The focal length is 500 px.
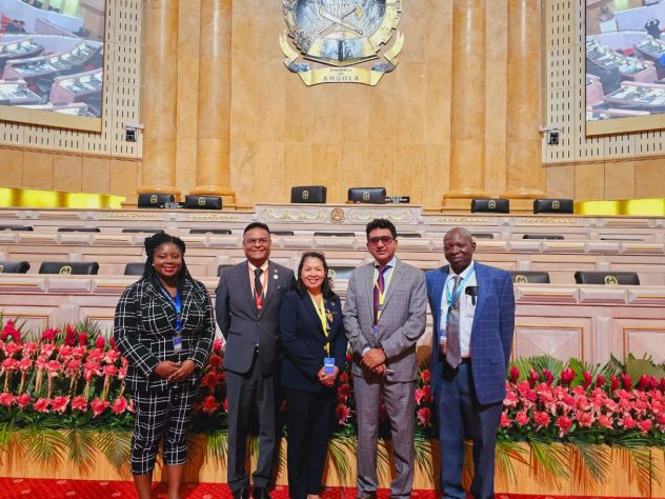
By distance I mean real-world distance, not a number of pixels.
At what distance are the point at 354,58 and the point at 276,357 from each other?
37.7 feet

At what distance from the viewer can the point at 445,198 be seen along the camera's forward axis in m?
12.1

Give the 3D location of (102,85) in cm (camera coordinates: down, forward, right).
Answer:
(-428, 1307, -601)

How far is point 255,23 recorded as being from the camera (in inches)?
506

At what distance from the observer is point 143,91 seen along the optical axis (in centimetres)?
1340

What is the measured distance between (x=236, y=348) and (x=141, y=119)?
1229 centimetres

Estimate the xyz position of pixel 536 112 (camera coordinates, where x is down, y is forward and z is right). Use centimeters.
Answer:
(-335, 1220, 497)

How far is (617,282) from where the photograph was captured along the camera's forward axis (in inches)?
186

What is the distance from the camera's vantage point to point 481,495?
2520mm

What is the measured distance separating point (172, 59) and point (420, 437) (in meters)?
11.9

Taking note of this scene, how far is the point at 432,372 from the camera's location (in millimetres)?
2738

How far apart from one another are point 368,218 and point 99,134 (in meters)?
8.06

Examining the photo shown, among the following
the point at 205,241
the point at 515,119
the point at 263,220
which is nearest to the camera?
the point at 205,241

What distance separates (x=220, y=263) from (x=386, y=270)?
3757 millimetres

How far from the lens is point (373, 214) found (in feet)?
31.1

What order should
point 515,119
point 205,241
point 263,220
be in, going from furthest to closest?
point 515,119 → point 263,220 → point 205,241

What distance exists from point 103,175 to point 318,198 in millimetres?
6722

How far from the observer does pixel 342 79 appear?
1283 cm

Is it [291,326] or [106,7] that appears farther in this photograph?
[106,7]

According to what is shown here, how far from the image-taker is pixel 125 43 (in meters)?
13.3

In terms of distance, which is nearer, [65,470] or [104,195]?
[65,470]

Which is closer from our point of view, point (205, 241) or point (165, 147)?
point (205, 241)

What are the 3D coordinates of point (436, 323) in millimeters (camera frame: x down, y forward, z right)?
(410, 2750, 573)
